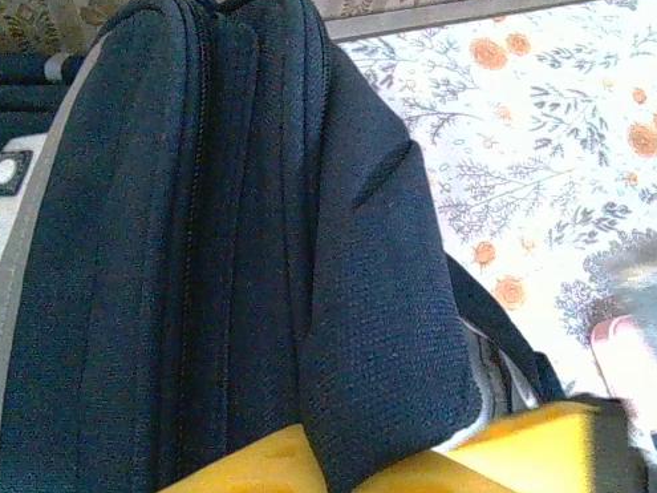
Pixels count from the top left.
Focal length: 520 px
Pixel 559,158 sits 49 centimetres from the camera.
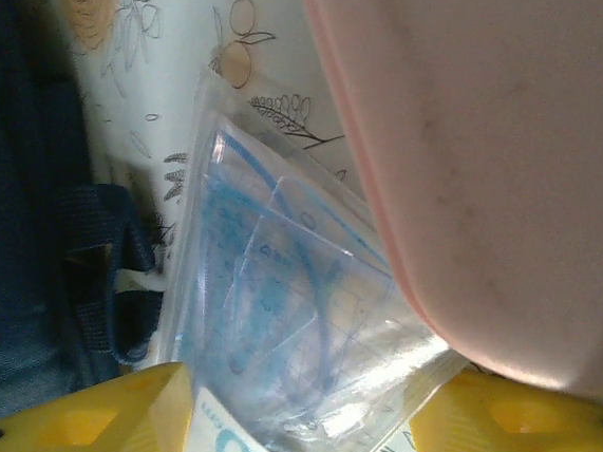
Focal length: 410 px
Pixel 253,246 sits 11 centimetres from the camera.
